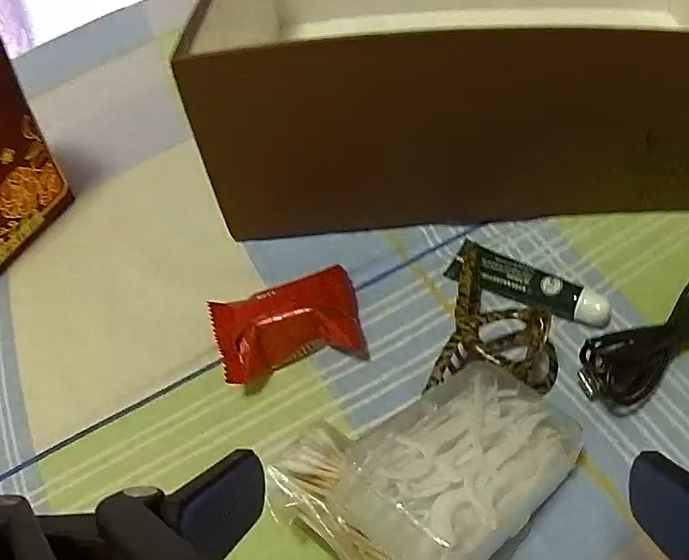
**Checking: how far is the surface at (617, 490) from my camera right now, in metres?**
0.225 m.

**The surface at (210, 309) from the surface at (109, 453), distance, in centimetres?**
8.5 cm.

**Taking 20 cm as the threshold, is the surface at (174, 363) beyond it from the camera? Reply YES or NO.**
YES.

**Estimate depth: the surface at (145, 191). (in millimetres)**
382 mm.

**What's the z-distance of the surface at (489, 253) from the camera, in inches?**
12.0 in.

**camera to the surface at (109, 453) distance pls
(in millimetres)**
271 mm.

